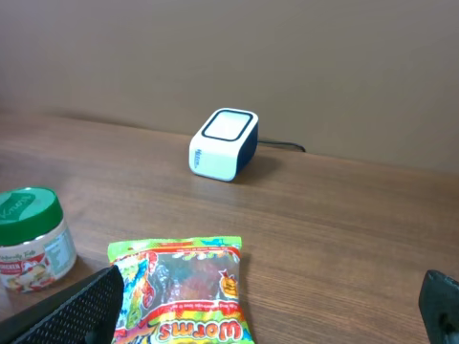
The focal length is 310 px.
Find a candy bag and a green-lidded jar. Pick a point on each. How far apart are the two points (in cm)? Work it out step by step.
Candy bag: pixel (180, 272), depth ~ 28.6 cm
Green-lidded jar: pixel (18, 219), depth ~ 27.0 cm
Offset across the image ~ 14.8 cm
Depth offset = 28.6 - 27.0 = 1.6 cm
Total distance = sqrt(offset across the image**2 + depth offset**2) = sqrt(14.8**2 + 1.6**2) = 14.9 cm
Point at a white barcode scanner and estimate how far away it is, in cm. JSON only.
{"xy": [224, 141], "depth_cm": 50.3}
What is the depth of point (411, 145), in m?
0.573
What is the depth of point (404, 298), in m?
0.315
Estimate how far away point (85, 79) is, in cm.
70.4
